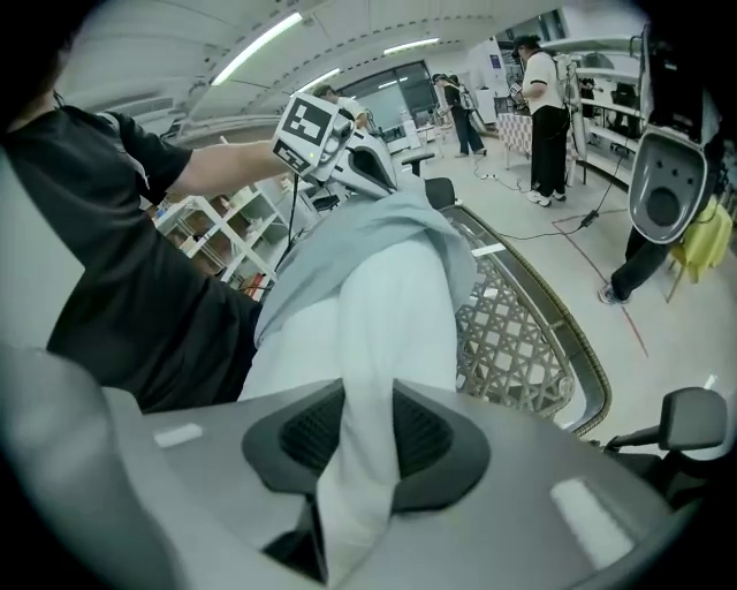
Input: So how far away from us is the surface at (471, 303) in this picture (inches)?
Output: 12.2 inches, roughly.
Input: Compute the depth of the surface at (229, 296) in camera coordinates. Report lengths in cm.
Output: Its depth is about 34.0 centimeters.
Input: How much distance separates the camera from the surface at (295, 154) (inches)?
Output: Estimated at 6.8 inches.
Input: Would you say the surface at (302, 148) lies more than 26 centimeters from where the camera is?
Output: No.
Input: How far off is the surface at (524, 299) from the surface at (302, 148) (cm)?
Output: It comes to 42.8 centimeters.
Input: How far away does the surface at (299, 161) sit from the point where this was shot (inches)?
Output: Its depth is about 7.3 inches.
